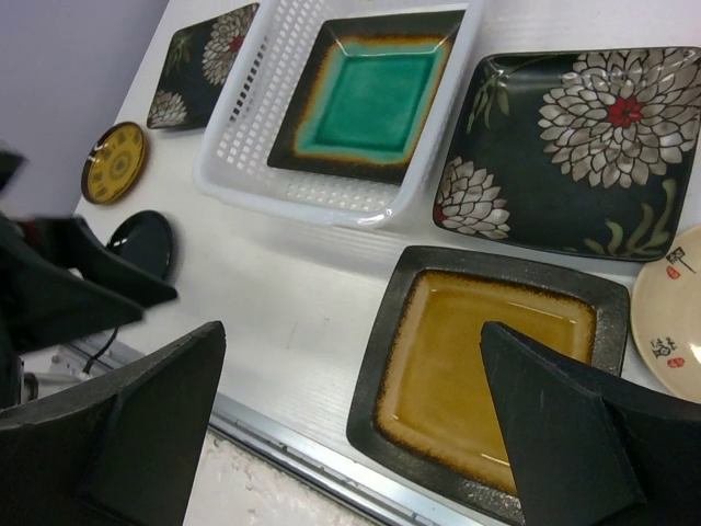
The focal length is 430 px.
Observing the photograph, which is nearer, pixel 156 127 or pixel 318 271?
pixel 318 271

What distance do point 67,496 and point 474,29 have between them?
15.54 inches

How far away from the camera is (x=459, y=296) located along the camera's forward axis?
389mm

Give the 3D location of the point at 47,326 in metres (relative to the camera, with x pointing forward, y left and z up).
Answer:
(0.288, 0.209, -0.040)

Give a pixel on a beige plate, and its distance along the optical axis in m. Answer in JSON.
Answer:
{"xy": [674, 312], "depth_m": 0.314}

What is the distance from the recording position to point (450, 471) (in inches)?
13.29

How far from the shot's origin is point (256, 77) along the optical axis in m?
0.49

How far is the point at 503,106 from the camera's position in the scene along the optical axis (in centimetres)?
42.3

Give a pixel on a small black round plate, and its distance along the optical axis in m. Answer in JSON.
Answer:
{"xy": [144, 244], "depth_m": 0.613}

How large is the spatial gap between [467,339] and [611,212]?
0.16 m

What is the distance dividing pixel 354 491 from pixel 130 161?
607 mm

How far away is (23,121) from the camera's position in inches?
27.11

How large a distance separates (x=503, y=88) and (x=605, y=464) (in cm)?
42.0

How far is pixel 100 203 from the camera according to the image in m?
0.69

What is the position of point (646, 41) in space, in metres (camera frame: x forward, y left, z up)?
(0.384, -0.262, 0.203)

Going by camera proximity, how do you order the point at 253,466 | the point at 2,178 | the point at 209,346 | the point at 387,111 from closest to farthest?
the point at 209,346 → the point at 2,178 → the point at 253,466 → the point at 387,111

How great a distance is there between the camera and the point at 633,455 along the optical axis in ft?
0.23

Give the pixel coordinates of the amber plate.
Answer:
[482, 363]

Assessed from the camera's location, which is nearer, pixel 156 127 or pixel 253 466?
pixel 253 466

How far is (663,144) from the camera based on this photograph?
1.132ft
